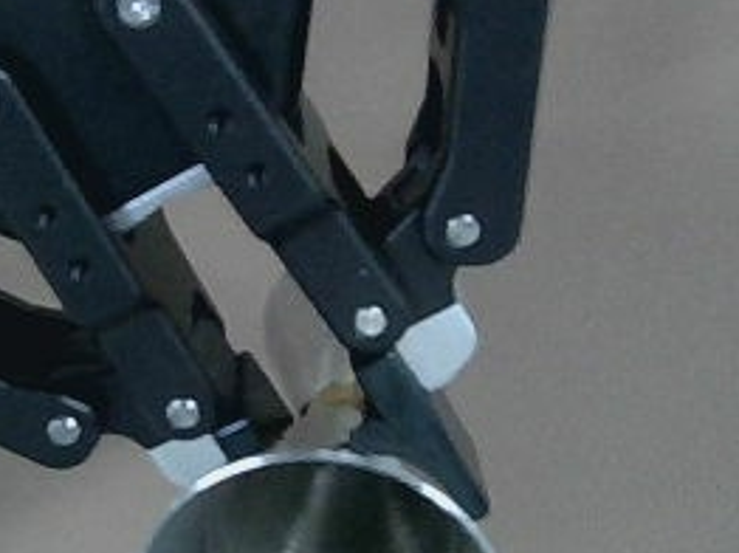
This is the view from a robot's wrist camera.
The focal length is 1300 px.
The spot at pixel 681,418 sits 0.351 m from the camera.
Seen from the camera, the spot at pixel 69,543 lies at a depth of 0.357 m.
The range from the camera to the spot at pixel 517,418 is 0.354 m.
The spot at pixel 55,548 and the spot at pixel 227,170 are 0.210 m apart.
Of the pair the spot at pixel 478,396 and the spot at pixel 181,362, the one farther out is the spot at pixel 478,396.
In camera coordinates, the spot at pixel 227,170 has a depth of 0.181 m.
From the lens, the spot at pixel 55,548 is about 0.357 m away.
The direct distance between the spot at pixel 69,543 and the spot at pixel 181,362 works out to 0.181 m.
